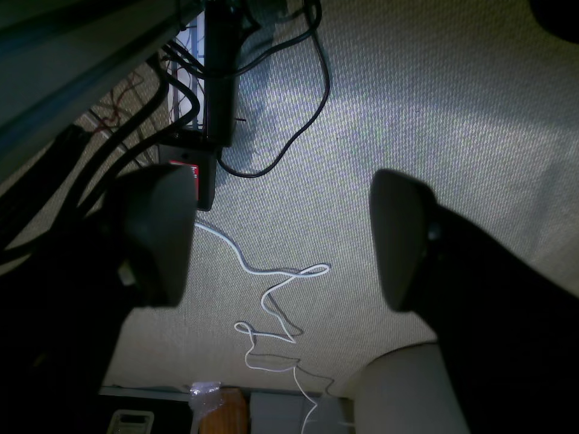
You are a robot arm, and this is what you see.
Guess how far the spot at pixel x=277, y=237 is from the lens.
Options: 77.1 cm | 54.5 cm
77.1 cm
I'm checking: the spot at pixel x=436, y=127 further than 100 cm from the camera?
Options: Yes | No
No
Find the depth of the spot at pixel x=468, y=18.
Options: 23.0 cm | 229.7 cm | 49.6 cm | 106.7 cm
49.6 cm
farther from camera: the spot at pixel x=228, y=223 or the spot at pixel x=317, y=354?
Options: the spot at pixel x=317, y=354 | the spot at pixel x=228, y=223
the spot at pixel x=317, y=354
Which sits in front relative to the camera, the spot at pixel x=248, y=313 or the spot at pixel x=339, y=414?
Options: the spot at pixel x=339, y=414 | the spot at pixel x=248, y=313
the spot at pixel x=248, y=313
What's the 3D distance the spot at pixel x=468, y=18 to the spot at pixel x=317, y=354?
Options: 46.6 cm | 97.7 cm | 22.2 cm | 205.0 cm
97.7 cm
